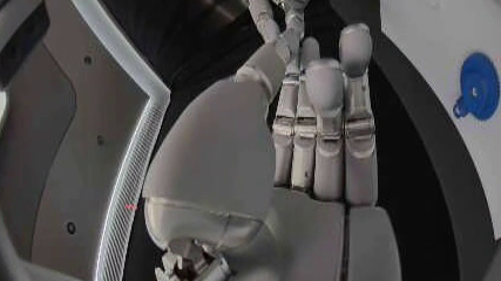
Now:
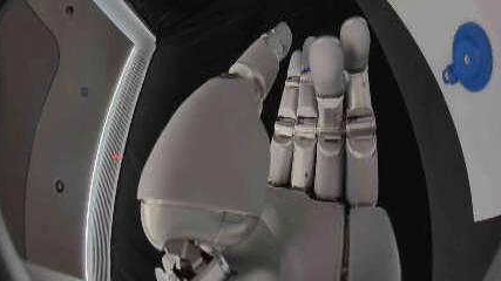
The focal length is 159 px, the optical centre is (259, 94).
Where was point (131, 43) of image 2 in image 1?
[147, 96]
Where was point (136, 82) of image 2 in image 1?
[152, 134]
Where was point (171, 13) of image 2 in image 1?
[185, 67]
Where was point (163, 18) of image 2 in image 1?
[177, 72]
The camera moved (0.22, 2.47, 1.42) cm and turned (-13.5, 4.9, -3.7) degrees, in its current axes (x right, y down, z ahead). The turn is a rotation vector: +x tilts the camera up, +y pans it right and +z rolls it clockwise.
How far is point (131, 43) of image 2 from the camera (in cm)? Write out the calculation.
Same point in image 1: (147, 96)
Lens distortion: too large to triangulate
Depth by eye ≈ 131.0 cm
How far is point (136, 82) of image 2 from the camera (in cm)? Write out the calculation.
Same point in image 1: (152, 134)
Lens distortion: too large to triangulate
Depth by eye ≈ 133.8 cm
